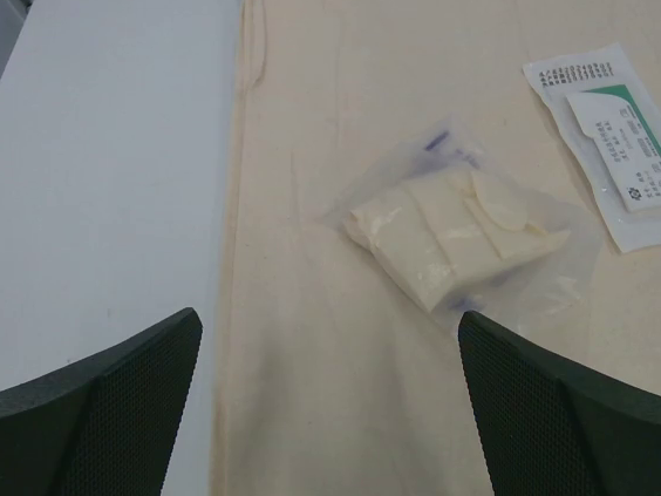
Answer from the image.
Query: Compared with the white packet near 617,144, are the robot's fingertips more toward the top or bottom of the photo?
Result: The robot's fingertips are closer to the bottom edge than the white packet near 617,144.
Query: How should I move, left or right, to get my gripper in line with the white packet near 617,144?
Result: Pretty sure it's right.
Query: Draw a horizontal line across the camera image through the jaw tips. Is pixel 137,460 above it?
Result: No.
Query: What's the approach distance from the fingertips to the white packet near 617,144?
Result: The white packet near 617,144: 124 millimetres.
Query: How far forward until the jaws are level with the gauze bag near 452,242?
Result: Still 60 millimetres.
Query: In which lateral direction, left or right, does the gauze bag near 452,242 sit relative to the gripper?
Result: Right, as far as I can tell.
